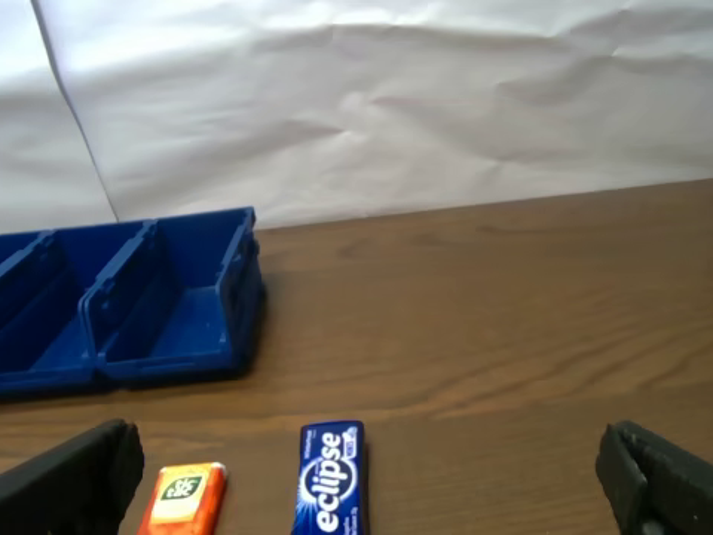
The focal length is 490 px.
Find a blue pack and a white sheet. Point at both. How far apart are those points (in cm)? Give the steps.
Blue pack: pixel (329, 476), depth ~ 26.5 cm
White sheet: pixel (395, 103), depth ~ 55.4 cm
Gap across the image ~ 30.8 cm
Depth gap = 55.4 - 26.5 = 28.9 cm
Total distance = sqrt(gap across the image**2 + depth gap**2) = sqrt(30.8**2 + 28.9**2) = 42.2 cm
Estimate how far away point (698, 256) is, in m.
0.47
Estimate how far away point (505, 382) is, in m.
0.35
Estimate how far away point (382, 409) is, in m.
0.34
